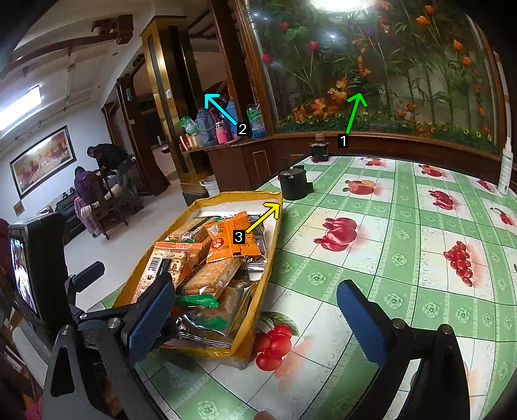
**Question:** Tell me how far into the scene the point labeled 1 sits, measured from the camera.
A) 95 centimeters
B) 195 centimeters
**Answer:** A

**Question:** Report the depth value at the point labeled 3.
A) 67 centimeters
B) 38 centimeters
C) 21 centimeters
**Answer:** B

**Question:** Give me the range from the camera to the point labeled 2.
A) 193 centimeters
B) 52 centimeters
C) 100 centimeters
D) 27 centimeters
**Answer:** A

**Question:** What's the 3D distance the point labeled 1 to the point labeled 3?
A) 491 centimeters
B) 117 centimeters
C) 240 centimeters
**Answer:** B

